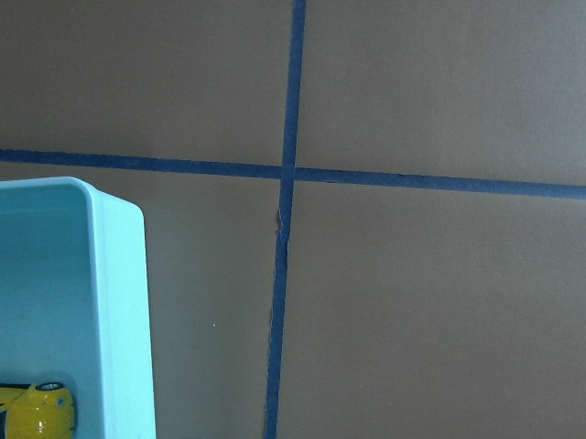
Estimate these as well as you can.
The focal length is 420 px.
[request] What distance is there between the bin wall at (124,303) and the spot at (292,122), in cm? Leave out the unit.
[reply] 17.9
[request] Camera distance of the bin wall at (124,303), in cm? Leave out the unit.
[reply] 27.5
[request] How far is the spot at (228,272) located from the spot at (320,41), in cm? Leave out the unit.
[reply] 19.5
[request] Need depth of the spot at (26,27) from the camera. (Unit: cm) Leave out the unit.
[reply] 33.1
[request] Quick one: depth of the spot at (100,273), in cm? Leave out the unit.
[reply] 23.6
[request] Can you measure the spot at (251,316) to the spot at (42,35), in cm? Leave out the unit.
[reply] 27.5
[request] I want to know how far the spot at (320,41) is from the camera. (Unit: cm) Leave out the unit.
[reply] 33.2
